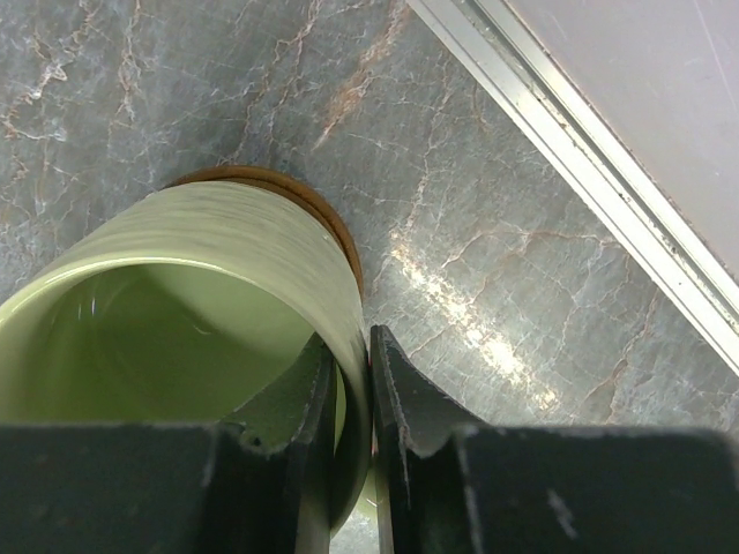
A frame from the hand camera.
**Question:** Farther one, the spot at (681, 137) or the spot at (625, 196)? Reply in plain English.
**Answer:** The spot at (625, 196) is more distant.

**Question:** depth from camera for the spot at (21, 507)
Reply in plain English.
**Answer:** 3.0 cm.

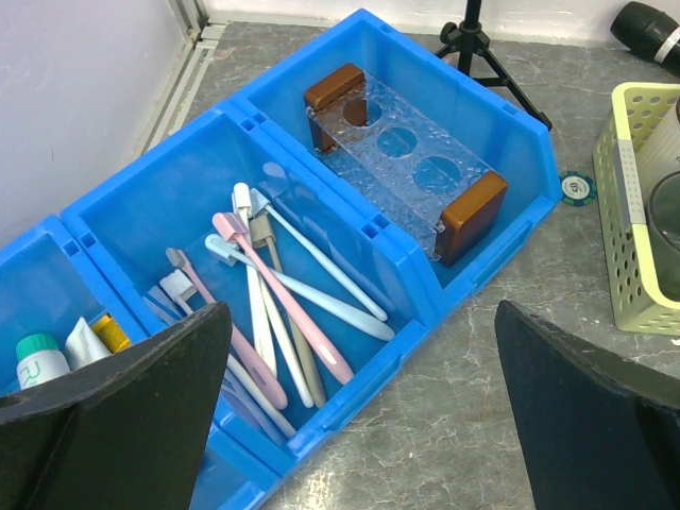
**Question:** Farther one, the spot at (270, 483) or the spot at (644, 361)? Reply in plain English.
**Answer:** The spot at (644, 361) is more distant.

**Question:** depth from camera for the spot at (618, 385)
Reply in plain English.
**Answer:** 7.7 cm.

